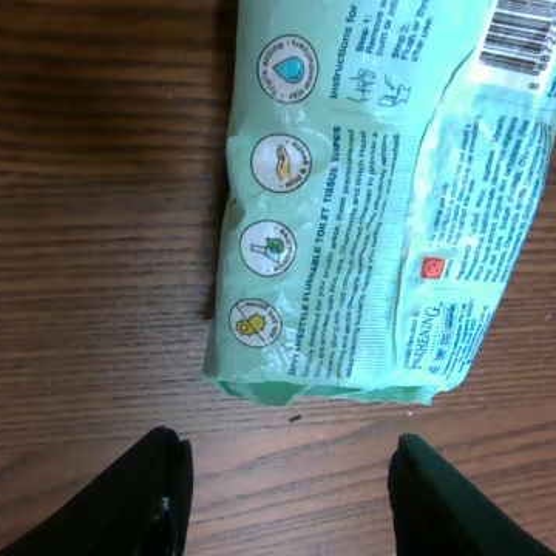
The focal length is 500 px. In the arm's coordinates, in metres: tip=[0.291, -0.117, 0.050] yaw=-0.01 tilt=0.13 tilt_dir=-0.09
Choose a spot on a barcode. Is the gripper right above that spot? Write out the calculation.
Barcode: at (521, 36)
Spot straight below the gripper: (267, 359)
Offset right in the picture ≈ 0.054 m
Offset up in the picture ≈ 0.072 m
Picture right, in the arm's axes = (cos(yaw), sin(yaw)) = (cos(-0.01), sin(-0.01)) = (1.000, -0.010)
Picture up, in the arm's axes = (-sin(yaw), cos(yaw)) = (0.010, 1.000)
Move = offset right × picture right + offset up × picture up = 0.054 × (1.000, -0.010) + 0.072 × (0.010, 1.000) = (0.055, 0.071) m
New position = tip + move = (0.291, -0.117) + (0.055, 0.071) = (0.346, -0.046) m
Distance to move = √(0.055² + 0.071²) = 0.090 m
Lined up (within 0.02 m)? 0.090 ≥ 0.02, so no
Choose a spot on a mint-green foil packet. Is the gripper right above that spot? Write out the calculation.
Mint-green foil packet: at (400, 93)
Spot straight below the gripper: (267, 359)
Offset right in the picture ≈ 0.029 m
Offset up in the picture ≈ 0.060 m
Picture right, in the arm's axes = (cos(yaw), sin(yaw)) = (cos(-0.01), sin(-0.01)) = (1.000, -0.010)
Picture up, in the arm's axes = (-sin(yaw), cos(yaw)) = (0.010, 1.000)
Move = offset right × picture right + offset up × picture up = 0.029 × (1.000, -0.010) + 0.060 × (0.010, 1.000) = (0.030, 0.060) m
New position = tip + move = (0.291, -0.117) + (0.030, 0.060) = (0.321, -0.057) m
Distance to move = √(0.030² + 0.060²) = 0.067 m
Lined up (within 0.02 m)? 0.067 ≥ 0.02, so no
